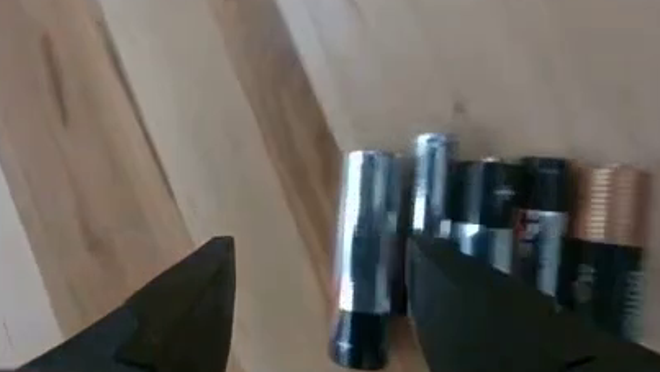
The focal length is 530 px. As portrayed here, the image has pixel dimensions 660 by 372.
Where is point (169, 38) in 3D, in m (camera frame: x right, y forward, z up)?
(-0.043, 0.137, 0.039)

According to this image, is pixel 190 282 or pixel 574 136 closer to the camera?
pixel 190 282

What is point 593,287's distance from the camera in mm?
123

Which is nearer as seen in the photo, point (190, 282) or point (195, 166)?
point (190, 282)

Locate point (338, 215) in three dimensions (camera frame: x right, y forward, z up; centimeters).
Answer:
(0.2, 13.5, -0.7)

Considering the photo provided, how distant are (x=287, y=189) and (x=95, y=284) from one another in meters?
0.059

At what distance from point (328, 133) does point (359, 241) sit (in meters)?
0.030

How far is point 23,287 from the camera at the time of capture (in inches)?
5.55

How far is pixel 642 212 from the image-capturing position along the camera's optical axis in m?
0.125

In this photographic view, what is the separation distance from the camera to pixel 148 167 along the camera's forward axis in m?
0.138

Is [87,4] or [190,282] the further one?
[87,4]

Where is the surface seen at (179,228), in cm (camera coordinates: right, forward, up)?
(-4.0, 13.8, -1.1)

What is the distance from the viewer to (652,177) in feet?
0.421

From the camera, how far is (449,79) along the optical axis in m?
0.133

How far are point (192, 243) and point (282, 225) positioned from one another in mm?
25

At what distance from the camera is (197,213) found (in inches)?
5.42

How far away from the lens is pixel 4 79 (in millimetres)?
140

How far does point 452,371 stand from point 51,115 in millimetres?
120

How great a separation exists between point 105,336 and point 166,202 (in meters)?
0.079

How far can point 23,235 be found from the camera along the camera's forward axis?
0.141 meters

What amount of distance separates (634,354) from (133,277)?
0.377ft
